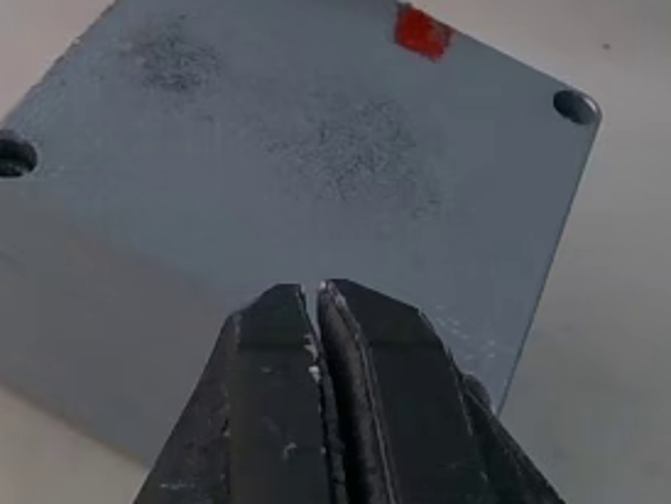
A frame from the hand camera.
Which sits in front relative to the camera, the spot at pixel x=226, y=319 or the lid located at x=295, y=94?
The spot at pixel x=226, y=319

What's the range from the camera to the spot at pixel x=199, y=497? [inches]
~2.5 inches

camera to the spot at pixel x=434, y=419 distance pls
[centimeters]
~6.9 centimeters

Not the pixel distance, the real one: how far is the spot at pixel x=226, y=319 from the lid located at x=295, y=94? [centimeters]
~4.3 centimeters

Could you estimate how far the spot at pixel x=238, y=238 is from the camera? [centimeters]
~12.1 centimeters

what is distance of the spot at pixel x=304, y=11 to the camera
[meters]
~0.149 meters

